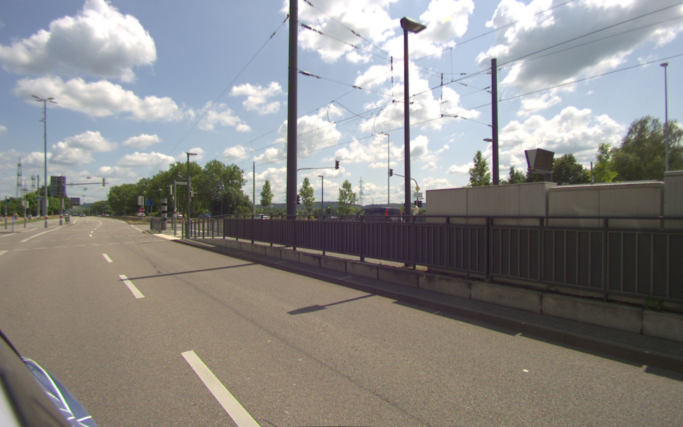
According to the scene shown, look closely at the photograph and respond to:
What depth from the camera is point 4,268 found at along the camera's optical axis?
35.0ft

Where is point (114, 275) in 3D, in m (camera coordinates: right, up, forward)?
(-5.46, -1.51, 8.73)

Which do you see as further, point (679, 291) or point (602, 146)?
point (602, 146)

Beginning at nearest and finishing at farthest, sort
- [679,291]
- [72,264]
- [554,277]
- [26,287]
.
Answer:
[679,291], [554,277], [26,287], [72,264]

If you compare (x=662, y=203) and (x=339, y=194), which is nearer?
(x=662, y=203)

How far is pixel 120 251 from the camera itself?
48.9 feet

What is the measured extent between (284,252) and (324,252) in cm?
188

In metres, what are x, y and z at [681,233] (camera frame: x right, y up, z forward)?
(3.44, -0.21, 3.53)

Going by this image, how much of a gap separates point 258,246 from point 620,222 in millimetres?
9402

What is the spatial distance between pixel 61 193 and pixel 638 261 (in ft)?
188

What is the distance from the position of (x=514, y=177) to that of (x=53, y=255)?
66.8m

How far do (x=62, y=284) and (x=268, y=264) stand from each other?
14.7ft

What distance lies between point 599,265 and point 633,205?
730 mm

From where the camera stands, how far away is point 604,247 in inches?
161

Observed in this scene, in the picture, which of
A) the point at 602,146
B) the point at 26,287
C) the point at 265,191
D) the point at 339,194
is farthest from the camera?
the point at 265,191

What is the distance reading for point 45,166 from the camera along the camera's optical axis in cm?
4018

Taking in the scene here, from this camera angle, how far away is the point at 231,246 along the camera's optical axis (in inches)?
515

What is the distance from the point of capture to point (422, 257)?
619 cm

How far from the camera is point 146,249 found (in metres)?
15.6

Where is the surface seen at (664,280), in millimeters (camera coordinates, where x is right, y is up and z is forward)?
(3397, -688, 3676)

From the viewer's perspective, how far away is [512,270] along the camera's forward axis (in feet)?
16.0

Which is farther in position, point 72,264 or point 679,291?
point 72,264

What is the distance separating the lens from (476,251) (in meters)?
5.31
